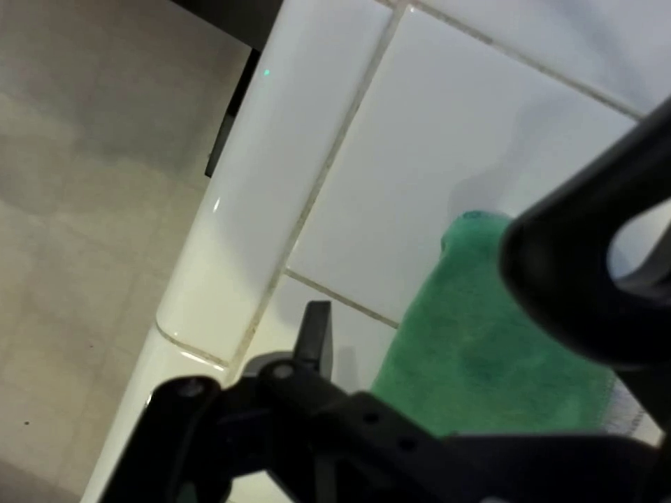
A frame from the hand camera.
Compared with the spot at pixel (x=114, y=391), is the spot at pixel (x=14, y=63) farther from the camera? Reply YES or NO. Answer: NO
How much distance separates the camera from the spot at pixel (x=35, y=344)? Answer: The depth is 134.7 cm.
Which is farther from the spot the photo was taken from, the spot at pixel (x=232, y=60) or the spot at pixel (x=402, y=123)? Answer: Looks like the spot at pixel (x=232, y=60).
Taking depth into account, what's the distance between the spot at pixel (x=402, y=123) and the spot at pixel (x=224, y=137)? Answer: About 95.1 cm.
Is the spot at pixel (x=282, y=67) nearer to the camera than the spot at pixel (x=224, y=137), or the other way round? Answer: The spot at pixel (x=282, y=67) is closer.
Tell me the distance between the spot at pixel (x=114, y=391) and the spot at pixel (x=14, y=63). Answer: Just about 79.8 cm.
